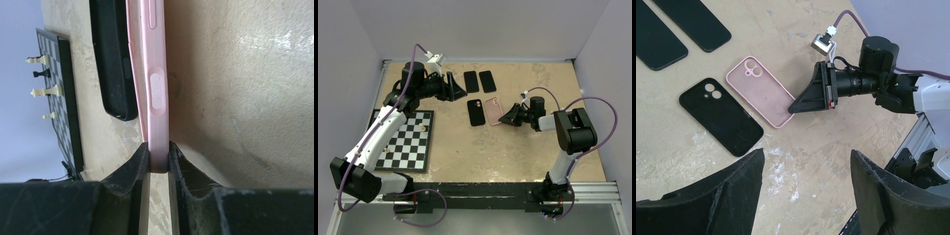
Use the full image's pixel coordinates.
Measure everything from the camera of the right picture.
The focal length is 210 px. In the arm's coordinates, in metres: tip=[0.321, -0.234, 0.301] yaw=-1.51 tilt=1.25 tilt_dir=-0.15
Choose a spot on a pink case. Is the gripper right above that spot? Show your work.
Pink case: at (758, 93)
Going straight down, the gripper lands at: (727, 178)
Error right in the image ≈ 0.038 m
Error up in the image ≈ 0.177 m
Image right, in the arm's axes = (cos(yaw), sin(yaw)) = (cos(-1.51), sin(-1.51)) = (0.061, -0.998)
Image up, in the arm's axes = (-sin(yaw), cos(yaw)) = (0.998, 0.061)
Move = error right × image right + error up × image up = 0.038 × (0.061, -0.998) + 0.177 × (0.998, 0.061) = (0.179, -0.027) m
Goal = tip + move = (0.321, -0.234) + (0.179, -0.027) = (0.500, -0.261) m
Distance to move = √(0.179² + (-0.027)²) = 0.181 m
Lined up (within 0.02 m)? 0.181 ≥ 0.02, so no
